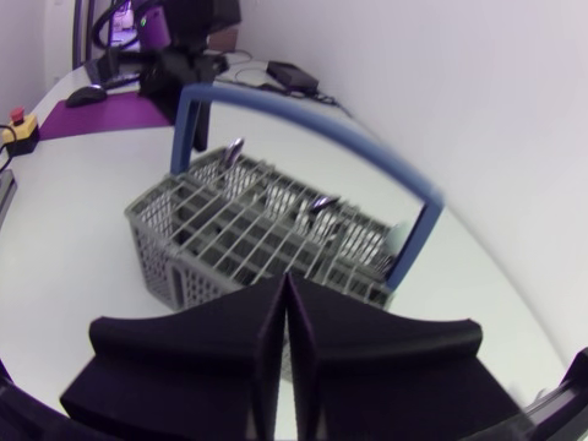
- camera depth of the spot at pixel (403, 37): 60.0 centimetres
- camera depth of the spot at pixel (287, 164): 54.2 centimetres
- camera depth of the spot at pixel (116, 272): 27.7 centimetres
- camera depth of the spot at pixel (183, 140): 21.6 centimetres
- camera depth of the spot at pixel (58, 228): 28.5 centimetres
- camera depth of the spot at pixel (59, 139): 41.5 centimetres
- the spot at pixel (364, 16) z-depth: 69.5 centimetres
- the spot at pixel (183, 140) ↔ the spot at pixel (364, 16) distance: 82.1 centimetres
